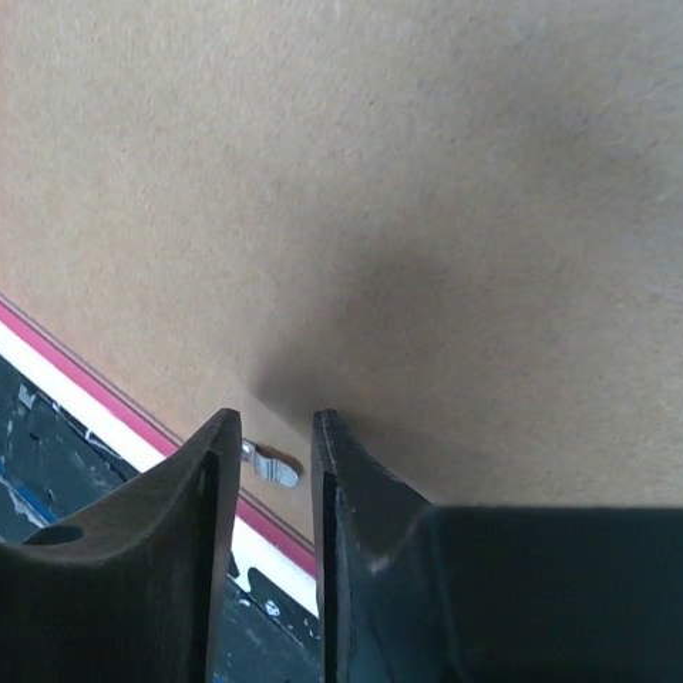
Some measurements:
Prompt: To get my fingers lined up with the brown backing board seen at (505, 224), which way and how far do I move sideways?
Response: right by 1.7 in

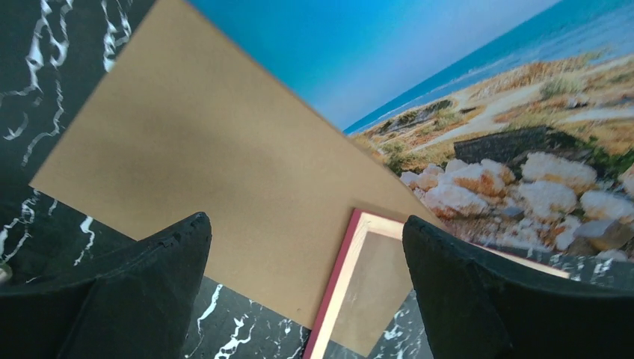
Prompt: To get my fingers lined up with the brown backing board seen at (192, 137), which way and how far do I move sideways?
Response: left by 4.5 in

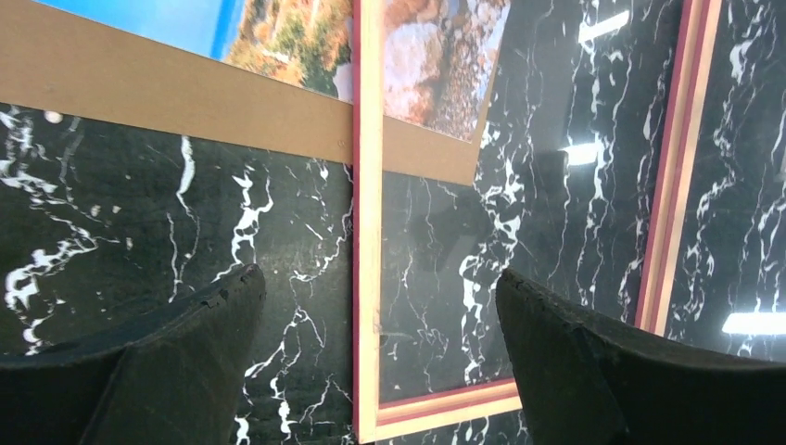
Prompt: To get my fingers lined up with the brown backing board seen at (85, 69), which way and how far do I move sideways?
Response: left by 7.0 in

